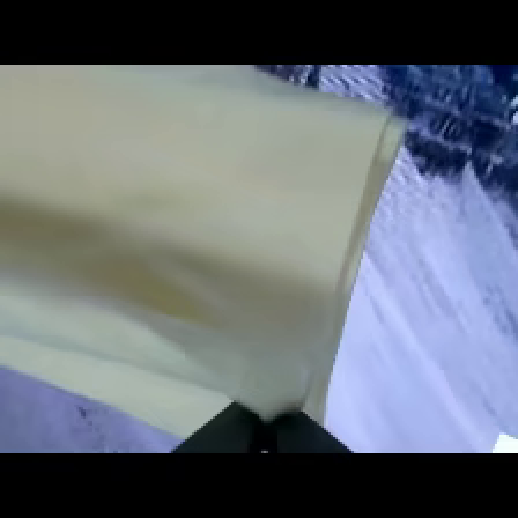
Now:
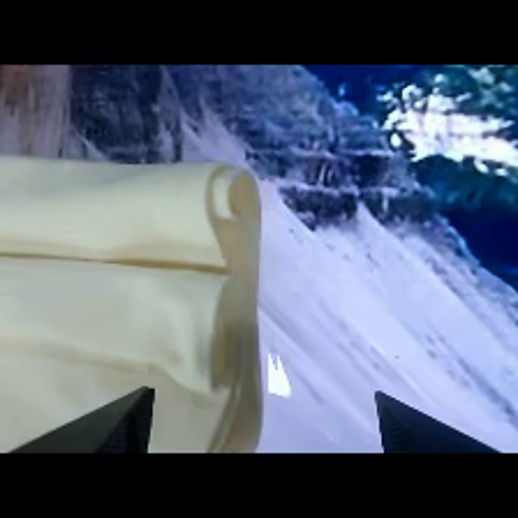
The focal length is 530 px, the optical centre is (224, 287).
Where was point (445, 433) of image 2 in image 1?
on the gripper
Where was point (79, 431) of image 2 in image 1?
on the gripper
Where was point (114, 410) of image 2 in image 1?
on the gripper
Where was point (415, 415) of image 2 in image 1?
on the gripper
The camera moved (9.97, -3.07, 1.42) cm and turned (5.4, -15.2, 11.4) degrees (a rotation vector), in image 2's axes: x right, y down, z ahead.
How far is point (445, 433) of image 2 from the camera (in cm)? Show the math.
In image 1: it moves with the camera, so can't triangulate
Estimated depth: about 12.5 cm
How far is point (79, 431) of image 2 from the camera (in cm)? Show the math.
In image 1: it moves with the camera, so can't triangulate
Estimated depth: about 12.3 cm
